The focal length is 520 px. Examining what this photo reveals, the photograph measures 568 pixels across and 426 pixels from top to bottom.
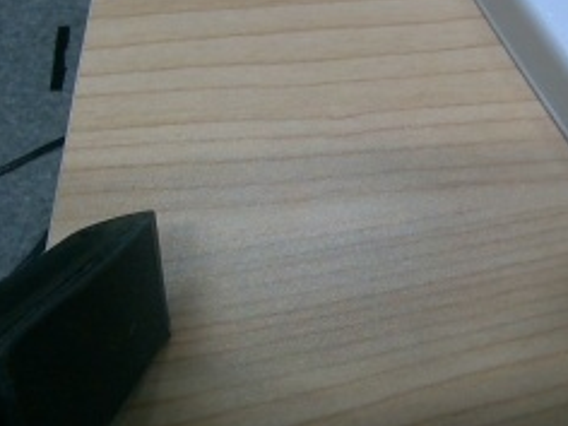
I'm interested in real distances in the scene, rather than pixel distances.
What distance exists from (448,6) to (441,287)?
74 millimetres

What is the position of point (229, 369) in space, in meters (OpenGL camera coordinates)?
(-0.009, -0.029, -0.098)

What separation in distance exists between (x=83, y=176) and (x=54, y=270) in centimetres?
5.1

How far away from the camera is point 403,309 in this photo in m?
0.097

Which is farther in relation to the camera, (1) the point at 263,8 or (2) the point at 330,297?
(1) the point at 263,8

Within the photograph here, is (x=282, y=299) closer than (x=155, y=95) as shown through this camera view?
Yes

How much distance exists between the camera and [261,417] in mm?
94

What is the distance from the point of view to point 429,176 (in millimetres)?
108

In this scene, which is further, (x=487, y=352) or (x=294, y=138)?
(x=294, y=138)

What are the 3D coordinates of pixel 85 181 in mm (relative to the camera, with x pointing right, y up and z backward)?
(-42, 7, -120)

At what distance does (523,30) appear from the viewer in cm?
11.7

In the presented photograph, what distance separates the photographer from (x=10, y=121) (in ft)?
2.921

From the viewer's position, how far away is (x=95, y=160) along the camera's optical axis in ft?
0.402

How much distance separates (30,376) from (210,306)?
0.042 metres

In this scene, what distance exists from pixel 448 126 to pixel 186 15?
0.236ft

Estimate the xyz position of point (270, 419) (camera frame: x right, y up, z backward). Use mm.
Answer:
(-2, -36, -93)

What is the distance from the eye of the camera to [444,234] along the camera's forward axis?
102 mm

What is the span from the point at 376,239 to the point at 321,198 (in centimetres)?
1.5

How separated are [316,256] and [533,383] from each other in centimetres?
4.7

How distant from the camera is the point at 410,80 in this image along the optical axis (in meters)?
0.119

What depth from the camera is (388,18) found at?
12.8 cm
